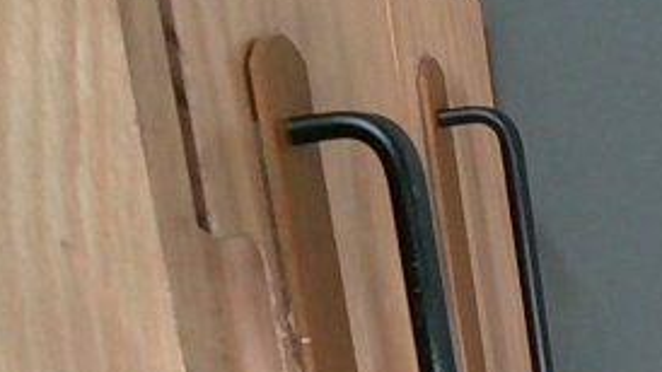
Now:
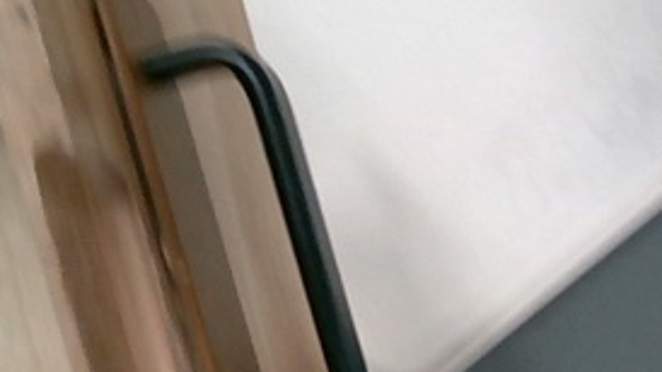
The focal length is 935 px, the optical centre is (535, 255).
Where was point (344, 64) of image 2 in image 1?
out of view
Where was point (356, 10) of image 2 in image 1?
out of view
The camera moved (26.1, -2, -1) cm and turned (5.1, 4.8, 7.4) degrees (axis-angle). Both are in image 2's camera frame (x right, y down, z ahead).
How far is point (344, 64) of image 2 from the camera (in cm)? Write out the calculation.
Same point in image 1: out of view, so can't triangulate
Depth by eye ~ 49.5 cm
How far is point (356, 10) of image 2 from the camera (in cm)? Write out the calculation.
Same point in image 1: out of view, so can't triangulate
Depth by eye ~ 49.2 cm
